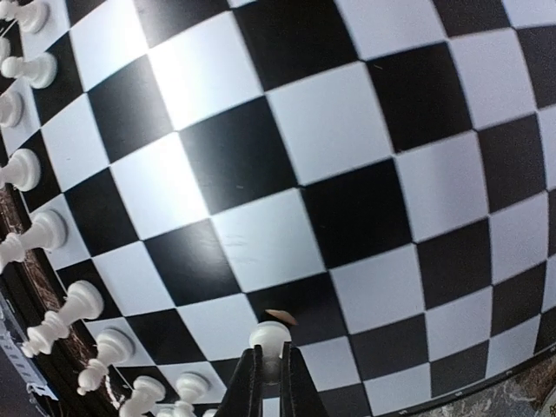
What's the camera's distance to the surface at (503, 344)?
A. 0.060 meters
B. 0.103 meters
B.
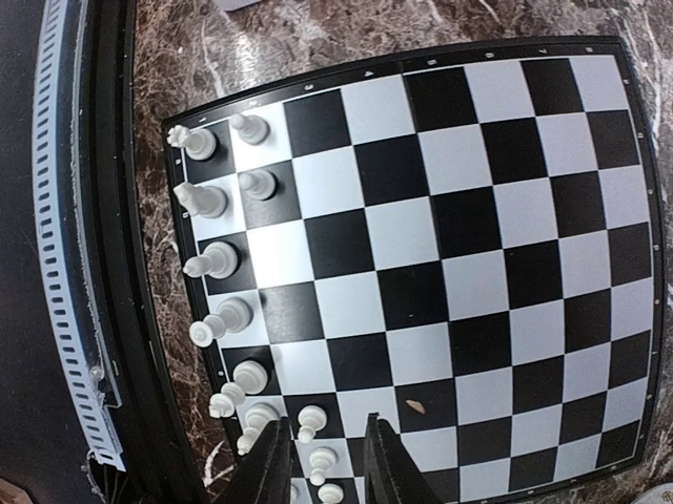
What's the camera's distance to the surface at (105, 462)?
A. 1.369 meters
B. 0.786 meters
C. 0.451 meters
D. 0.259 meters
D.
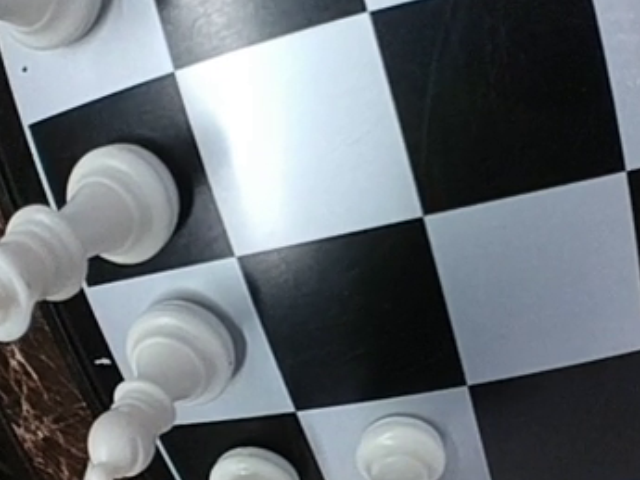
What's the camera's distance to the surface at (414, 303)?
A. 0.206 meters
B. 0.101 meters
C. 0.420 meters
B.
